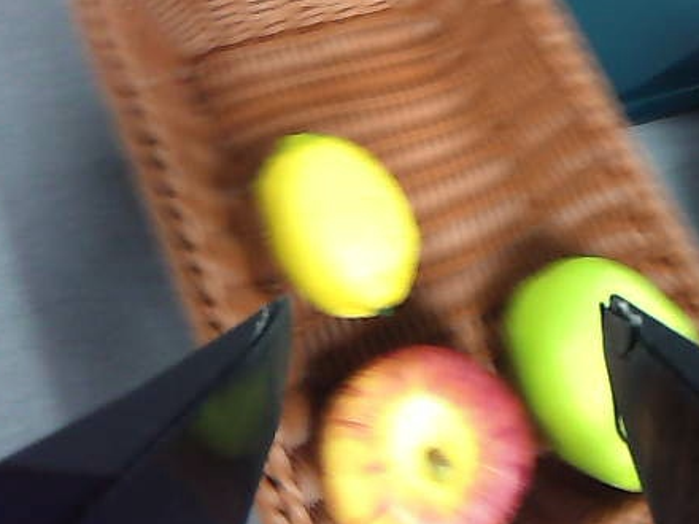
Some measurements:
How wide does the hand have to open to take the lemon? Answer in meters. Answer: about 0.055m
